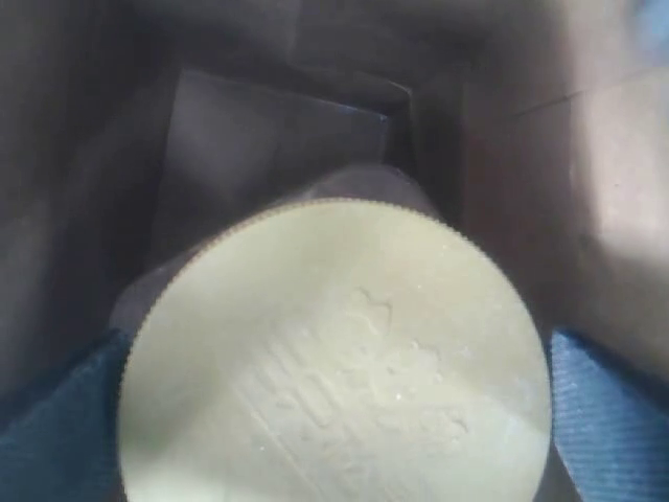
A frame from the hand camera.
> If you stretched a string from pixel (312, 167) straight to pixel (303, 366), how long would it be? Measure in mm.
208 mm
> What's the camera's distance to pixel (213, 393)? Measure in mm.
97 mm
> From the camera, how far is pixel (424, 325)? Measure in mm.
100 mm
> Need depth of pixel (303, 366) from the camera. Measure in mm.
99 mm
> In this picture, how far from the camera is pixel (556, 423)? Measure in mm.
112 mm
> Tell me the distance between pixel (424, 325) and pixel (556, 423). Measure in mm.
40 mm
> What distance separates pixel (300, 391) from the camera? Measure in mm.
99 mm
